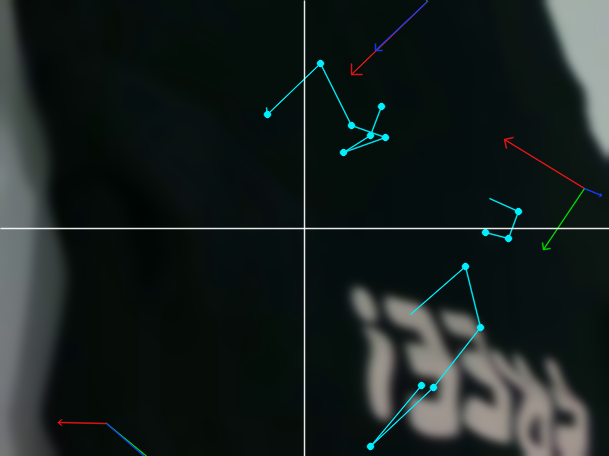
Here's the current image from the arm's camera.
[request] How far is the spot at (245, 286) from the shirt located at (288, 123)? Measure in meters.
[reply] That's roughly 0.091 meters.
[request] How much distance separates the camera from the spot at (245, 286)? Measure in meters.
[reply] Roughly 0.298 meters.
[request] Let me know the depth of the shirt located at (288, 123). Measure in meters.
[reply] About 0.366 meters.
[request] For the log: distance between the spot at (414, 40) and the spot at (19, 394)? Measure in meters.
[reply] About 0.335 meters.
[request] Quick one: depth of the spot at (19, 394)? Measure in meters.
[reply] The camera is 0.222 meters from the spot at (19, 394).
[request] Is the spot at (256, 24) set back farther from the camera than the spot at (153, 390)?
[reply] Yes.
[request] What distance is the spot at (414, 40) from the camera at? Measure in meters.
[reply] Around 0.503 meters.
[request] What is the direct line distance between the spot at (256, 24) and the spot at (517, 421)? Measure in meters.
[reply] 0.197 meters
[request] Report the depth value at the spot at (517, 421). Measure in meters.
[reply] Maybe 0.417 meters.
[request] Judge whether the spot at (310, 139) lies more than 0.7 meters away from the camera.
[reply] No.
